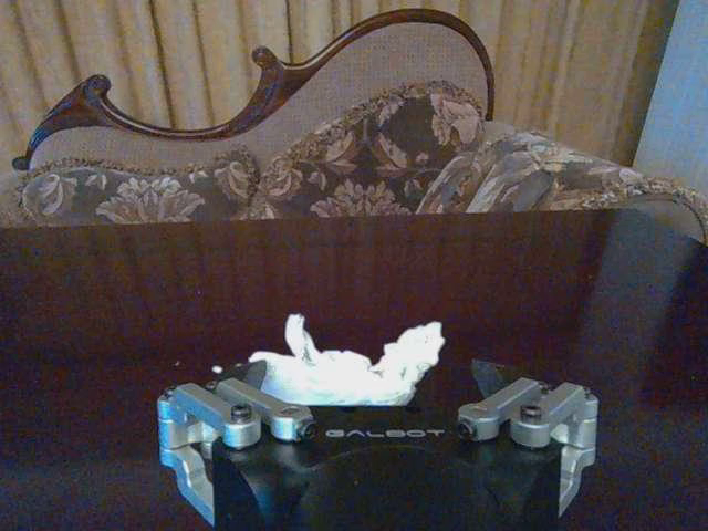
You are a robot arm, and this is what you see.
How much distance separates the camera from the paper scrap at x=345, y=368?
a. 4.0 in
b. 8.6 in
b
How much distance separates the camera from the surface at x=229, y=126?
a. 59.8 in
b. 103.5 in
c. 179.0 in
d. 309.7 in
a
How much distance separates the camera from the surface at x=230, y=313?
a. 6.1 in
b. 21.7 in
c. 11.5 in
c
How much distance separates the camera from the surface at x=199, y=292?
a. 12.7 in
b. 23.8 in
a
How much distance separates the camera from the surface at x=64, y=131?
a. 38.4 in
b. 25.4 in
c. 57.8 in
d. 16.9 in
c
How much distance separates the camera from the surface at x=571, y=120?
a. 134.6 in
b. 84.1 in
b
